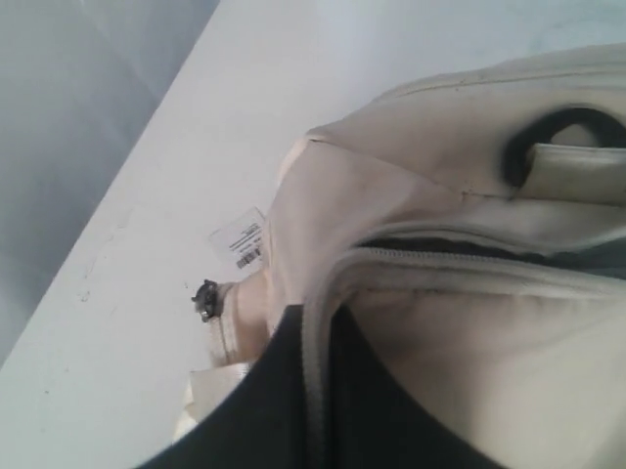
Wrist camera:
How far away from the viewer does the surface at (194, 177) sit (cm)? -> 49.7 cm
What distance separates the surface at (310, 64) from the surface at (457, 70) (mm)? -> 158 mm
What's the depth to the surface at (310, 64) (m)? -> 0.537 m
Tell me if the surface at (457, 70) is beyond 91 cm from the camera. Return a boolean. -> False
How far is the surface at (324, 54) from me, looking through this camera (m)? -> 0.540 m
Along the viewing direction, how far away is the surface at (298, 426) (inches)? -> 2.8 in
